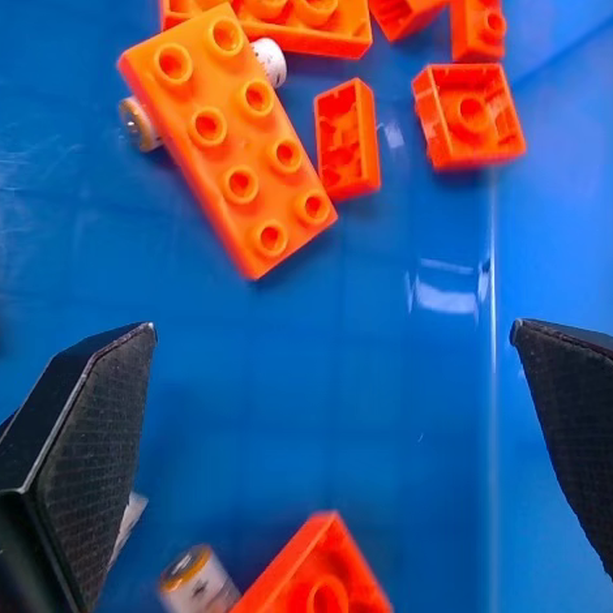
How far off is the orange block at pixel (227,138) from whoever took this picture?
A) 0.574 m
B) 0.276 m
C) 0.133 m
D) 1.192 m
C
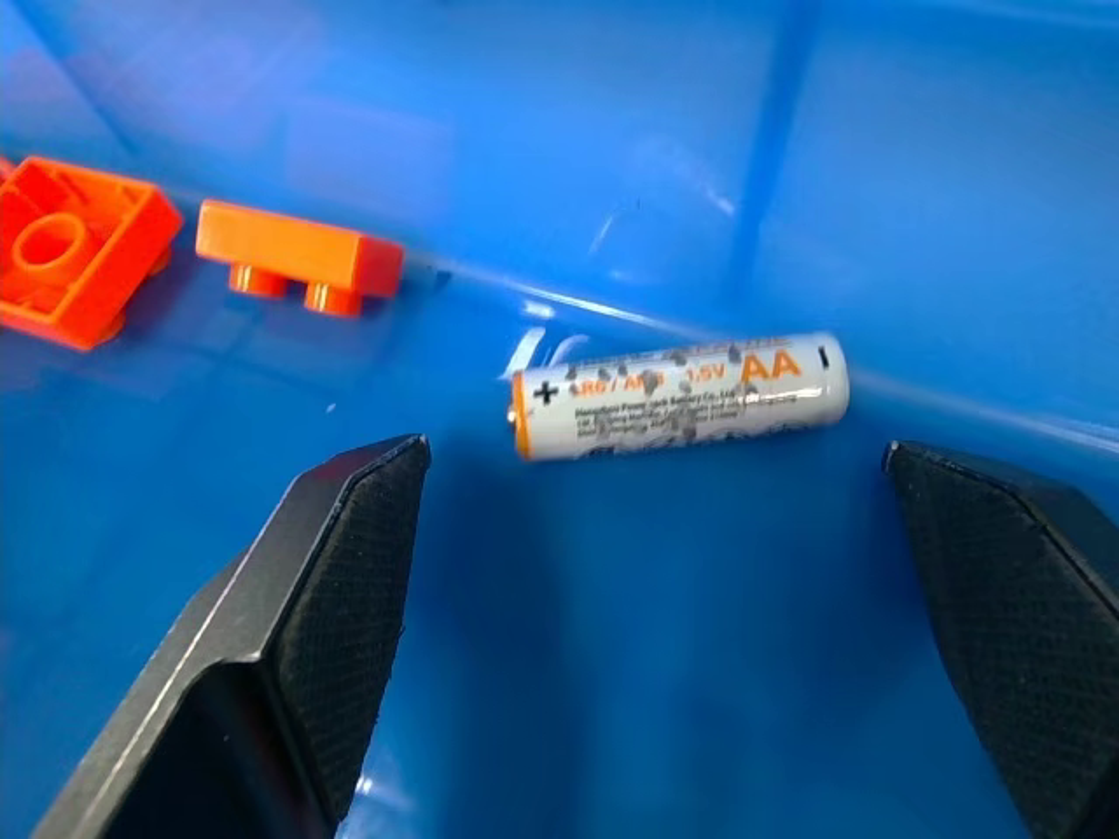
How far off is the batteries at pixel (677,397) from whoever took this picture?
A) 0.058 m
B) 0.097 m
B
